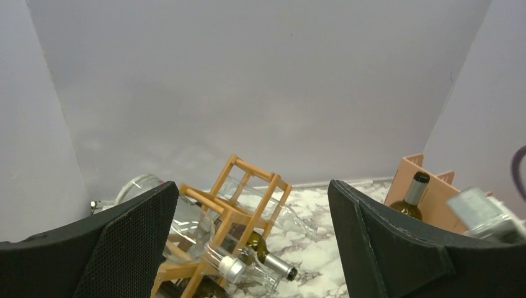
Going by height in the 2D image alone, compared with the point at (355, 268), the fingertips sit higher.
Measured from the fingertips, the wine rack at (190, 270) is 345mm away.
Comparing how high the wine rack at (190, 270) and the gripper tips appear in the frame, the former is lower.
